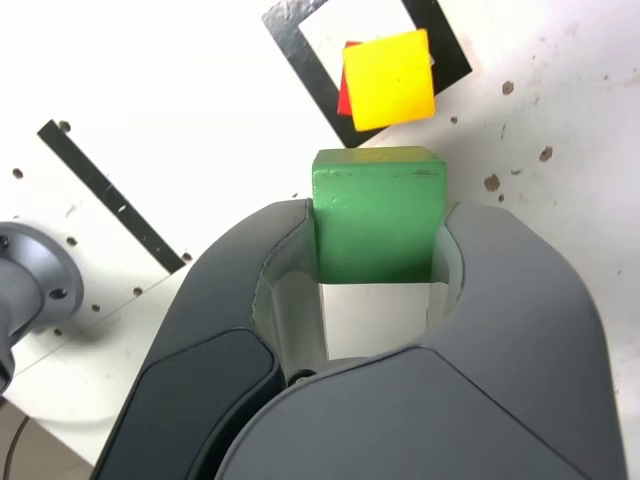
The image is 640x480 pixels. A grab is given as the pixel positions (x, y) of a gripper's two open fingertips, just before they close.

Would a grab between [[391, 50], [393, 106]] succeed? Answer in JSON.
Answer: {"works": false, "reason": "too_narrow"}

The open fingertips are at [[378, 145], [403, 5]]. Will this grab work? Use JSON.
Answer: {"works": true}

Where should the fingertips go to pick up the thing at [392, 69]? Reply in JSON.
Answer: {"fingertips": [[331, 93], [441, 67]]}

